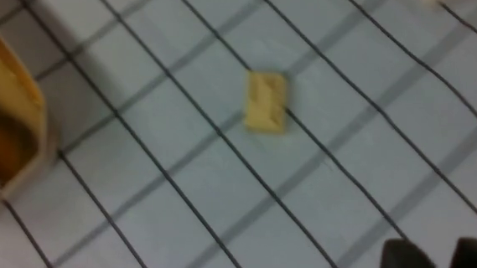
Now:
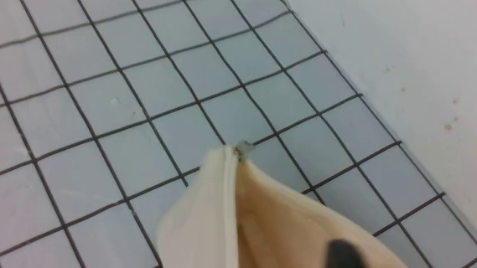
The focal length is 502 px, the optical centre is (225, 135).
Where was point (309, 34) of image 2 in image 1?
out of view
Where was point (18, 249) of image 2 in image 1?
out of view
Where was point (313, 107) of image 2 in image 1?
out of view
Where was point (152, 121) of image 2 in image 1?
out of view
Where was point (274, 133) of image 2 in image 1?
out of view
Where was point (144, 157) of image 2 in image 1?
out of view
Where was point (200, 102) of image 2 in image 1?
out of view
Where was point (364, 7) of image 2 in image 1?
out of view
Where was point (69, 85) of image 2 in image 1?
out of view
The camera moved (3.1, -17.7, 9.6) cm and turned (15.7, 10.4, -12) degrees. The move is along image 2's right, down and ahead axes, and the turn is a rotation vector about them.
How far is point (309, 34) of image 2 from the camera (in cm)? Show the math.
Match in image 1: out of view, so can't triangulate
Depth by eye ≈ 43.2 cm
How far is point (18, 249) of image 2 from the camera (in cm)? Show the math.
Match in image 1: out of view, so can't triangulate
Depth by eye ≈ 29.3 cm
